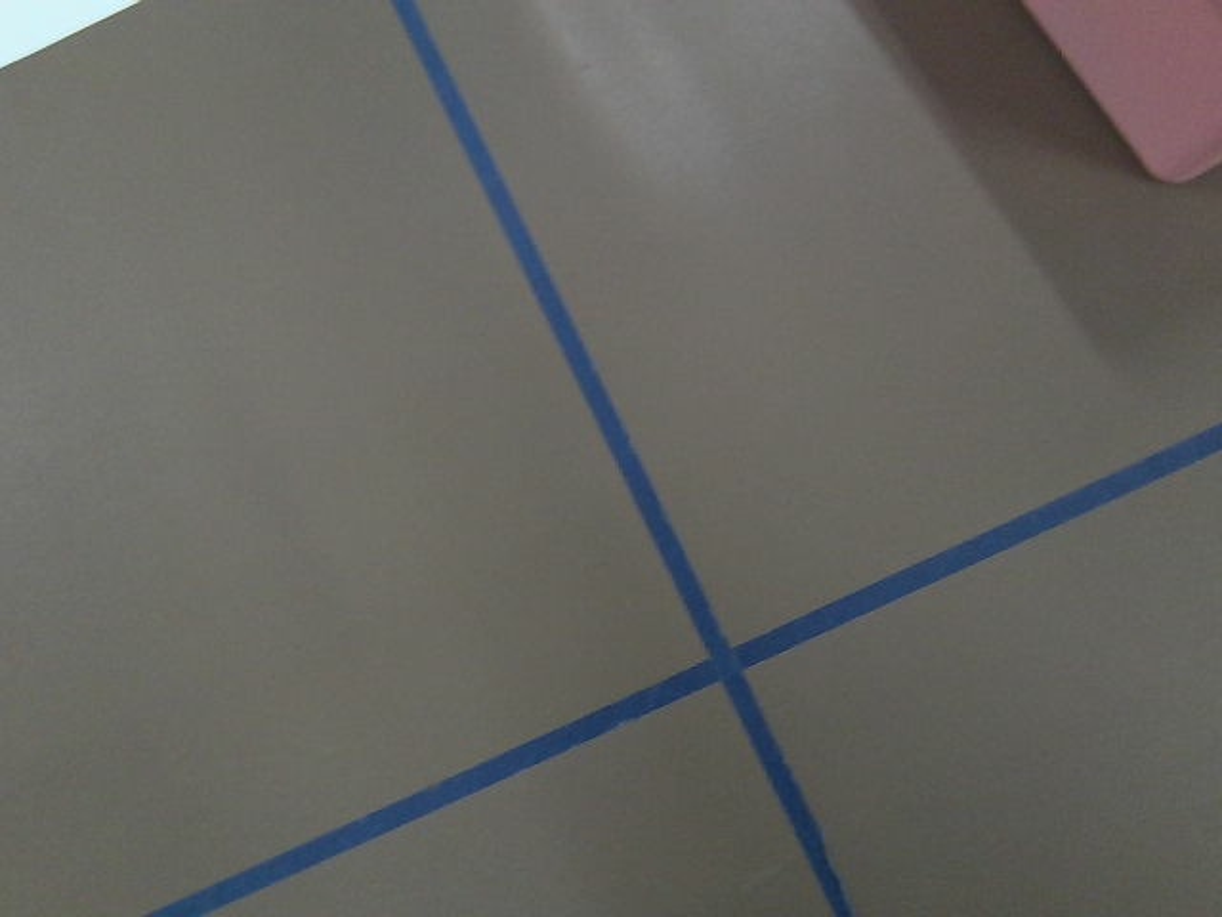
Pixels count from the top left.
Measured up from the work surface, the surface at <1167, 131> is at 0.030 m.
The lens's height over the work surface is 0.381 m.
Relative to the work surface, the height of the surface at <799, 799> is 0.000 m.
